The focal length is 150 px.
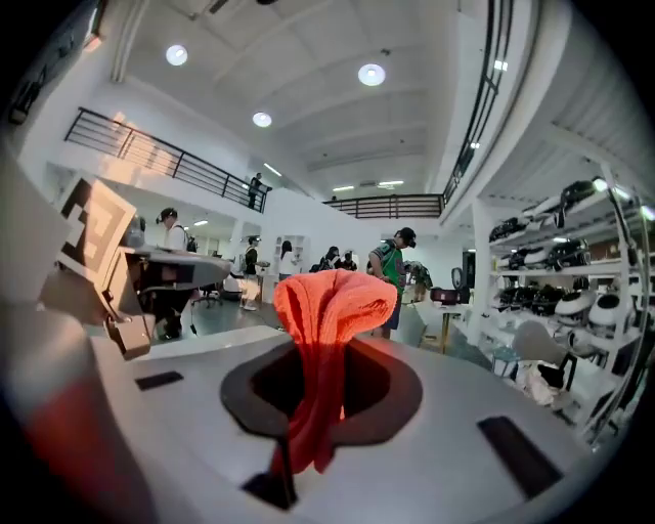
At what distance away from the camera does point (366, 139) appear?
15.583 feet

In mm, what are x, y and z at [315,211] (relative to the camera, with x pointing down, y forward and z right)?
(-1168, 3953, -309)

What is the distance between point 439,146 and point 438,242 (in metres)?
3.022

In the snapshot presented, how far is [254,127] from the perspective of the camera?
4027 millimetres

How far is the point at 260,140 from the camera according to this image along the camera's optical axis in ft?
15.104

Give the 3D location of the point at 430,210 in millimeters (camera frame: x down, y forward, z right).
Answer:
(-1388, 4106, 3139)

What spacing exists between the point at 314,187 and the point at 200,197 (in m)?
5.684

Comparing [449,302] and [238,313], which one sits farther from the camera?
[238,313]

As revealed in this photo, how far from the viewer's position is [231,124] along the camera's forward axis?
3.548 meters

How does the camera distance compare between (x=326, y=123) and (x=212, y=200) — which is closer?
(x=212, y=200)

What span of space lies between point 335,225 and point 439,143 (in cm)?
411.3

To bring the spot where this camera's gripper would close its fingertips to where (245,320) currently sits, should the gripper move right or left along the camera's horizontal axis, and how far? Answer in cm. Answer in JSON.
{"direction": "left", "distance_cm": 144.5}

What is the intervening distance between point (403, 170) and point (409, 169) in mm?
272

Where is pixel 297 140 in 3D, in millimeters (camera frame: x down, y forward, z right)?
(-4452, 5106, -1167)

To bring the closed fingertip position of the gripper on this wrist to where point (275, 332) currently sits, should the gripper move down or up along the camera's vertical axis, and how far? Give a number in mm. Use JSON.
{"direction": "down", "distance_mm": 330}

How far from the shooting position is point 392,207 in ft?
15.217

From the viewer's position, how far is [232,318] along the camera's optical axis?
7.837ft

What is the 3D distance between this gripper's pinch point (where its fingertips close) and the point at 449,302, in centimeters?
208.1

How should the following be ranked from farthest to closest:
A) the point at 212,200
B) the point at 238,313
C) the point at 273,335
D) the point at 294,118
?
the point at 294,118 > the point at 212,200 > the point at 238,313 > the point at 273,335

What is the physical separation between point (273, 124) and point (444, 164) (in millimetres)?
5892

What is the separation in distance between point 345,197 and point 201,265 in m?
9.293

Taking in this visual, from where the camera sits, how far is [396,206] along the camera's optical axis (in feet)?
14.986

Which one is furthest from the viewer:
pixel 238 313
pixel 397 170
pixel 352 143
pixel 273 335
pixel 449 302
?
pixel 397 170

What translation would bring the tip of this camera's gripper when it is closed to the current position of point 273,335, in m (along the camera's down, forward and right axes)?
(0.328, 0.562, -0.250)

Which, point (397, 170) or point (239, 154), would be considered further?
point (397, 170)

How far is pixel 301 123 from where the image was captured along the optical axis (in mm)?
4299

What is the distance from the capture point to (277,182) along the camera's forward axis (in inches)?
269.14
